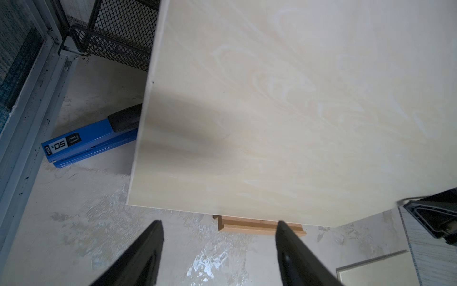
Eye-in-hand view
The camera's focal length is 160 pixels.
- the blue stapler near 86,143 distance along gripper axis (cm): 12.6
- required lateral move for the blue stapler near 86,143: left
